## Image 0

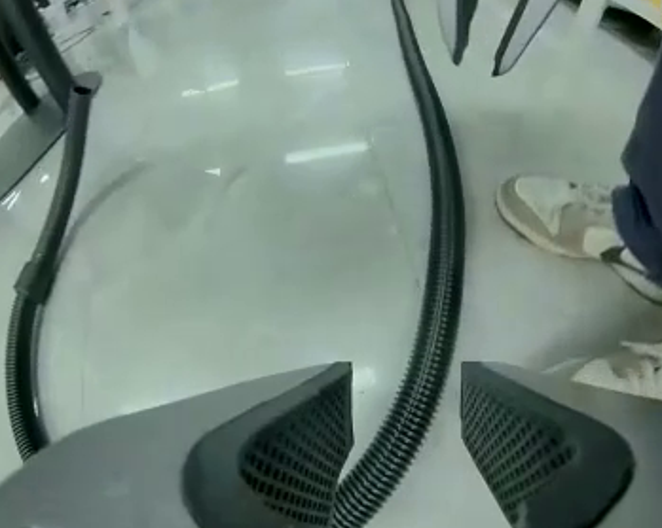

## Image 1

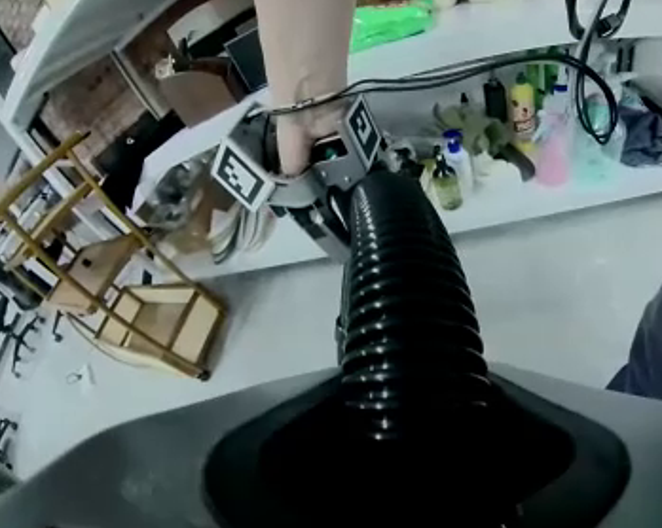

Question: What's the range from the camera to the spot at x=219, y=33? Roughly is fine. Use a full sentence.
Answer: From the lens, the spot at x=219, y=33 is about 69 centimetres away.

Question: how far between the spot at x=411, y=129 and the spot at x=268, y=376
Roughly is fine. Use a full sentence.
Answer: Going straight from the spot at x=411, y=129 to the spot at x=268, y=376 covers 97 centimetres.

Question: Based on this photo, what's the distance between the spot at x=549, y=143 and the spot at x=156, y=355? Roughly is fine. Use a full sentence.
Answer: In the real scene, the spot at x=549, y=143 and the spot at x=156, y=355 are separated by 125 centimetres, point to point.

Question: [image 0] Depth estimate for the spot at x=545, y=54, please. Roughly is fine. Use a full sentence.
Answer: The depth of the spot at x=545, y=54 is 46 centimetres.

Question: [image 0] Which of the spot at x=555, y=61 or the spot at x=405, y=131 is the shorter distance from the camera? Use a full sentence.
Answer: Comparing the spot at x=555, y=61 with the spot at x=405, y=131, the nearer to the camera is the spot at x=405, y=131.

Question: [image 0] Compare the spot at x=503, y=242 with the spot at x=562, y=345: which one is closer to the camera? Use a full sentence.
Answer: In the comparison between the spot at x=503, y=242 and the spot at x=562, y=345, the closer to the camera is the spot at x=562, y=345.

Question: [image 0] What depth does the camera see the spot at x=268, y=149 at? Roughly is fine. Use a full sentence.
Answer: Along the camera's viewing axis, the spot at x=268, y=149 is 41 centimetres out.

